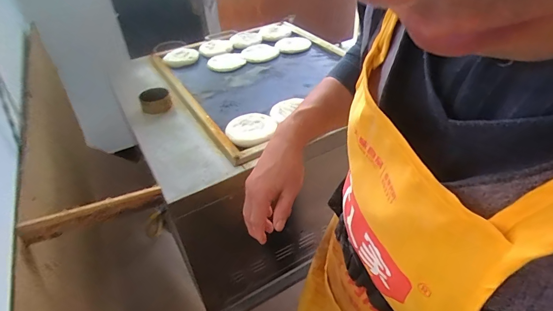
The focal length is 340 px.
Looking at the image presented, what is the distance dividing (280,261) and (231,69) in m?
0.666

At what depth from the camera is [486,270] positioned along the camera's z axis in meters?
0.194

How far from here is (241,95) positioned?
1033 mm

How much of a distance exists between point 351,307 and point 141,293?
3.164 feet

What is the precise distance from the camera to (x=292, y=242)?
3.574 feet

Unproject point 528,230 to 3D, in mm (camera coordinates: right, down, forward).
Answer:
(126, 38, 171)

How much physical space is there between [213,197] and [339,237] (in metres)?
0.407

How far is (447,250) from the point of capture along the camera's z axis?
0.217 metres

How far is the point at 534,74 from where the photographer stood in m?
0.164

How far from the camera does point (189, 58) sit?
126.0 cm

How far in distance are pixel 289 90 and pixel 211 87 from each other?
0.824 ft

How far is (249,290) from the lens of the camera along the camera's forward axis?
1.077 meters

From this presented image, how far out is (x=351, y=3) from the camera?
2.680 meters

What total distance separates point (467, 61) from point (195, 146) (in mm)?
729

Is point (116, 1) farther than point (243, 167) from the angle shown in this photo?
Yes

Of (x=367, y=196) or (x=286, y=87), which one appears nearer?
(x=367, y=196)

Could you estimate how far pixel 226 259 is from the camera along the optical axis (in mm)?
822

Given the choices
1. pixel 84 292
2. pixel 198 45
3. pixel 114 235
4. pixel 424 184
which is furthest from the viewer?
pixel 198 45

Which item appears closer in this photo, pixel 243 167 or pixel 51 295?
pixel 243 167

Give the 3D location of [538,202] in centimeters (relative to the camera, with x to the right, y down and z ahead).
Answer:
(12.8, 2.3, 16.7)

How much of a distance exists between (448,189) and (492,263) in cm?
4.6

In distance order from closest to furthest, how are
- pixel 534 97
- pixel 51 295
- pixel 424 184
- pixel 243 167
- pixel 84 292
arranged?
pixel 534 97 → pixel 424 184 → pixel 243 167 → pixel 51 295 → pixel 84 292

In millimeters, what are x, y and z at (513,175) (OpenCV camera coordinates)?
(121, 10, 175)
